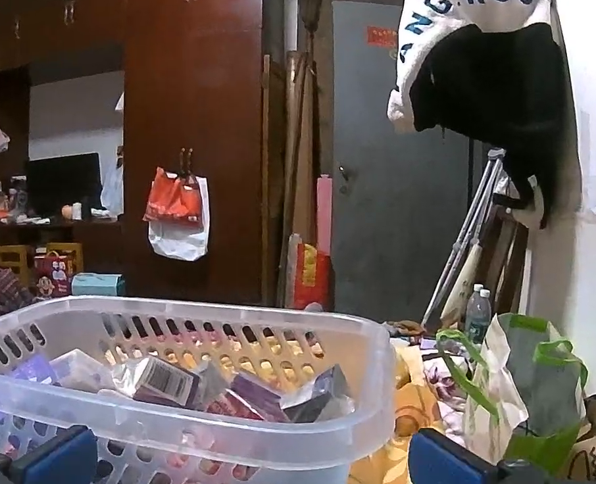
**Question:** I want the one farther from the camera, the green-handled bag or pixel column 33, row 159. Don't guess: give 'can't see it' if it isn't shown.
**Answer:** Pixel column 33, row 159

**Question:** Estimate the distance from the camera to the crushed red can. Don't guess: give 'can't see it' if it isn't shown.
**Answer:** can't see it

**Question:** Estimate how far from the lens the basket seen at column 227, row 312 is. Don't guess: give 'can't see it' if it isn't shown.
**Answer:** 0.38 metres

